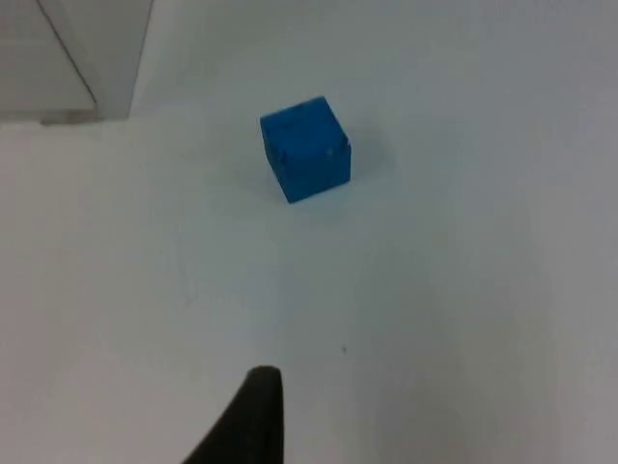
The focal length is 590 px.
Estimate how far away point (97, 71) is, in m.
0.43
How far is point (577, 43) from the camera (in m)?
0.50
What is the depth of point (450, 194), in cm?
43.5
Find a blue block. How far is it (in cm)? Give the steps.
Position in the image: (304, 148)
Endpoints: (291, 106), (324, 191)
Span in pixels = sqrt((324 - 291)**2 + (191 - 106)**2) = 91 px
True span ~ 6.5 cm
Distance = focal length * true span / span in pixels = 590 * 6.5 / 91 = 42.1 cm
